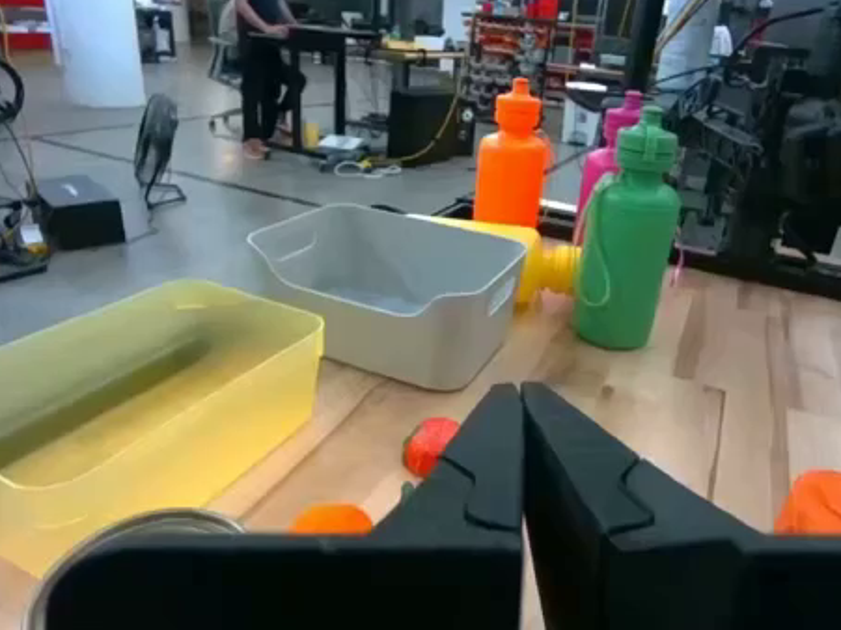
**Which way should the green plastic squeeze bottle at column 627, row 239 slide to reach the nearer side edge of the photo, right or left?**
Right

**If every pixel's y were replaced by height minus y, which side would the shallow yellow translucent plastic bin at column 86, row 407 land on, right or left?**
Left

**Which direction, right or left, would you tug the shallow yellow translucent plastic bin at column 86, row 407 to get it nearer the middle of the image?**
Right

